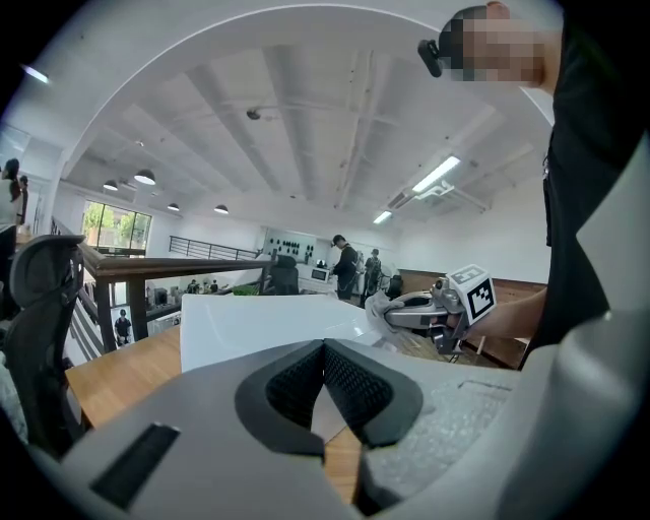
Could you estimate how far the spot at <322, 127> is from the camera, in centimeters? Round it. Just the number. 239
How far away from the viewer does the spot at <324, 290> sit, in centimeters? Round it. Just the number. 267
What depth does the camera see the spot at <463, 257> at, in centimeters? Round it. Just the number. 292
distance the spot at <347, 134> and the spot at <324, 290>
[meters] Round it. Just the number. 3.01
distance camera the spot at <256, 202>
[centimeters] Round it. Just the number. 572
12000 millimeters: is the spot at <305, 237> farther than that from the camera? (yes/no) no
